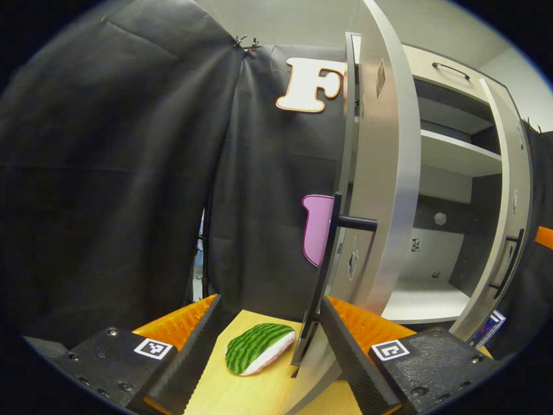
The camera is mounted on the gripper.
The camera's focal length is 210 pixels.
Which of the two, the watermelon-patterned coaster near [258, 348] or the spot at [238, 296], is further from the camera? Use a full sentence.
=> Of the pair the watermelon-patterned coaster near [258, 348] and the spot at [238, 296], the one farther out is the spot at [238, 296].
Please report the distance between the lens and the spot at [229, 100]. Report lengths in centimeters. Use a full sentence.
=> The spot at [229, 100] lies at roughly 66.5 cm from the camera.
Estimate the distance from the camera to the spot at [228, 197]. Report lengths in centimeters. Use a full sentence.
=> The estimated depth of the spot at [228, 197] from the camera is 70.7 cm.
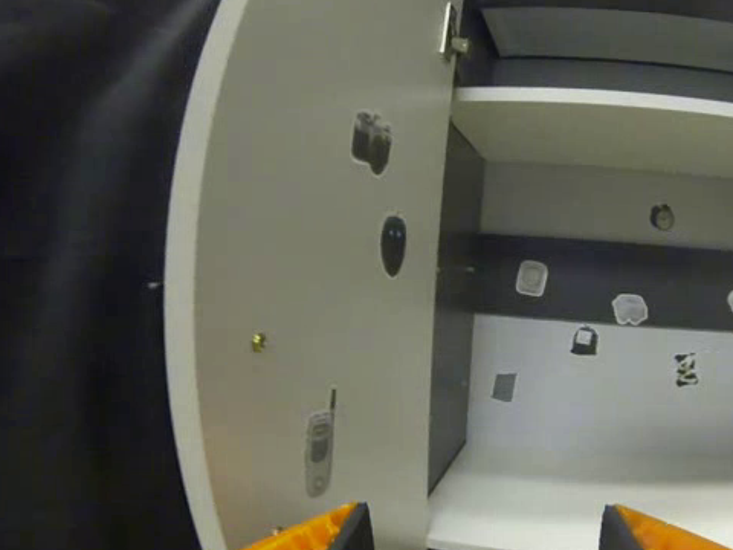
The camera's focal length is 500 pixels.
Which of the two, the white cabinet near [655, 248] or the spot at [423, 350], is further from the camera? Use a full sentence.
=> Of the pair the white cabinet near [655, 248] and the spot at [423, 350], the one farther out is the white cabinet near [655, 248].
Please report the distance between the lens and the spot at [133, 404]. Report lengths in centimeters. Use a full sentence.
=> The spot at [133, 404] lies at roughly 61.4 cm from the camera.
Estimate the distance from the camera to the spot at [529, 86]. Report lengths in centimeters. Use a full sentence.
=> The estimated depth of the spot at [529, 86] from the camera is 58.4 cm.
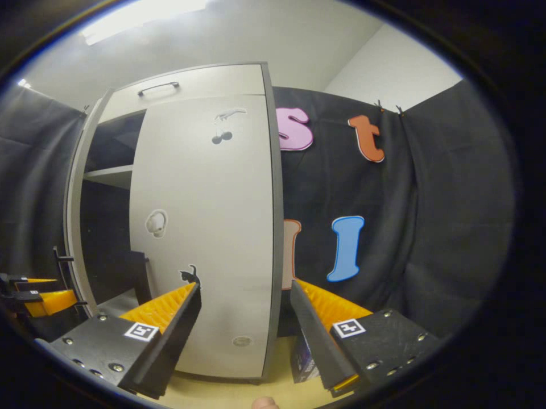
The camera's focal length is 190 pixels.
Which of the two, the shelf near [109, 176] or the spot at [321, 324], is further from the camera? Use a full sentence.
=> Of the pair the shelf near [109, 176] and the spot at [321, 324], the one farther out is the shelf near [109, 176].
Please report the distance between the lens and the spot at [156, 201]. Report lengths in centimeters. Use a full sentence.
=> The spot at [156, 201] lies at roughly 26.3 cm from the camera.
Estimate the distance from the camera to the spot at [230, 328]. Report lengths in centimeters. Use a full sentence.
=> The estimated depth of the spot at [230, 328] from the camera is 26.2 cm.
